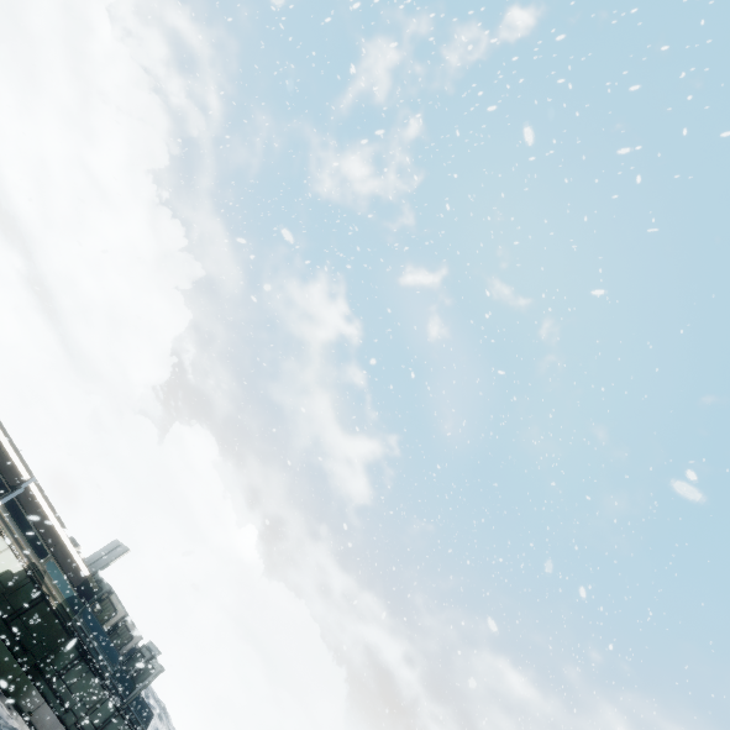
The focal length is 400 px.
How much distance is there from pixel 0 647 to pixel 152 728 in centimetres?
2967

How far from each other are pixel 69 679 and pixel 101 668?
127 centimetres

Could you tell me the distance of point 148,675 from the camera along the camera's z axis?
21.5 meters

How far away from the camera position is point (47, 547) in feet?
64.5

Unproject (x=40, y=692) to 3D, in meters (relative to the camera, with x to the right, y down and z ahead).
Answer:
(-14.53, 14.79, 17.94)

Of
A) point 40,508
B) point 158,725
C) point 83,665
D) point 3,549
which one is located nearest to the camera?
point 3,549

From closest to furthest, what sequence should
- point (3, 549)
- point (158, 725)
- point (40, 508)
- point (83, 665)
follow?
point (3, 549)
point (83, 665)
point (40, 508)
point (158, 725)

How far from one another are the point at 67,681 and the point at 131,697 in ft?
11.6

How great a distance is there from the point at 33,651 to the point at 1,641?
4.57 ft

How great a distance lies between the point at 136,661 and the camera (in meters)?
22.9

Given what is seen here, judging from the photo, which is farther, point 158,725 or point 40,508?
point 158,725

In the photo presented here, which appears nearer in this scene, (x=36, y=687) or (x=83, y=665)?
(x=36, y=687)

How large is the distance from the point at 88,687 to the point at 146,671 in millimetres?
3362

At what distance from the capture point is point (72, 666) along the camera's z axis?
1879 cm

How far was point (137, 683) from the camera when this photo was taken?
21.2m

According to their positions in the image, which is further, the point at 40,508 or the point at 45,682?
the point at 40,508

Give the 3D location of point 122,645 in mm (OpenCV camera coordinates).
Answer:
(-13208, 15495, 21842)

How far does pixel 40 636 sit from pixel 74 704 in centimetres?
381

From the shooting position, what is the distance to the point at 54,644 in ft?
60.7

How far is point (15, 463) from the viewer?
20763 mm

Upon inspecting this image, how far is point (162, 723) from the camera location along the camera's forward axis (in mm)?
41096

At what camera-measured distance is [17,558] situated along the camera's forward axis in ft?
59.2

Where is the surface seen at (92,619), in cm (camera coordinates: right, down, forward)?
(-1336, 1261, 1966)
